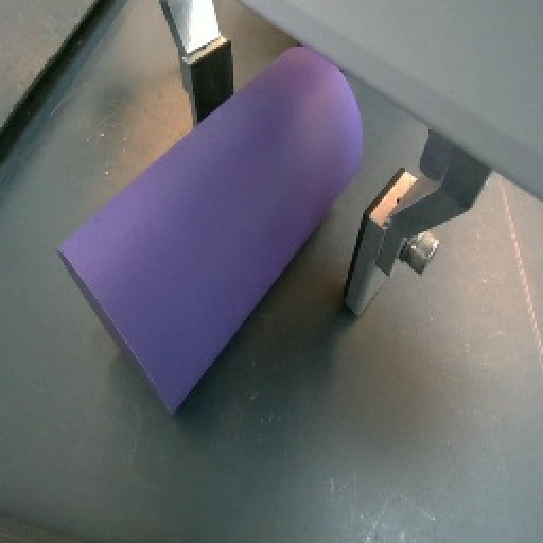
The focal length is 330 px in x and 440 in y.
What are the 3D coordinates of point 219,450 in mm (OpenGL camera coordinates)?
(-15, -44, -108)

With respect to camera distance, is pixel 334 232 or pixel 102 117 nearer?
pixel 334 232

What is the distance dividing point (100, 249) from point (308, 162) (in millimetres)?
78

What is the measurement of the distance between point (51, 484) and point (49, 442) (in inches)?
0.41

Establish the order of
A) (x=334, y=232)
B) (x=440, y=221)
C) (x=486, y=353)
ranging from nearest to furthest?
(x=440, y=221) → (x=486, y=353) → (x=334, y=232)

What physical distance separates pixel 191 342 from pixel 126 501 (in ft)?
0.134

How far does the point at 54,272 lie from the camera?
0.449 feet

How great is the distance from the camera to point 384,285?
13.7 centimetres

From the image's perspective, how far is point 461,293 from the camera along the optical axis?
13.5cm

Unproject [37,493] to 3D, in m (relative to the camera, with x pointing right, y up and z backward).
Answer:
(-0.071, -0.052, -0.102)

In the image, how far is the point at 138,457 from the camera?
4.19 inches

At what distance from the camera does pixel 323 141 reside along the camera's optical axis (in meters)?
0.134

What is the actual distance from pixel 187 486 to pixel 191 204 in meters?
0.068

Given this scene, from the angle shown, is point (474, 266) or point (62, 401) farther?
point (474, 266)

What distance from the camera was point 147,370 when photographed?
0.100 meters

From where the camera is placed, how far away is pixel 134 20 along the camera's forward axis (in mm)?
227

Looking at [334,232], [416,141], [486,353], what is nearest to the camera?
[486,353]

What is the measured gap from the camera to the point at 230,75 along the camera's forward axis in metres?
0.172

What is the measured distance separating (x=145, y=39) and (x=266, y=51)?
3.17 inches

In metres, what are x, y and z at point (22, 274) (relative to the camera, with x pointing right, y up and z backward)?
(-0.101, -0.001, -0.136)

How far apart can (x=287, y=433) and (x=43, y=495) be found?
0.254 ft

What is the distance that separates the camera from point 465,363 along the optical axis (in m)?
0.122

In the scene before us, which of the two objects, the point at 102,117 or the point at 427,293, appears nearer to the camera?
the point at 427,293
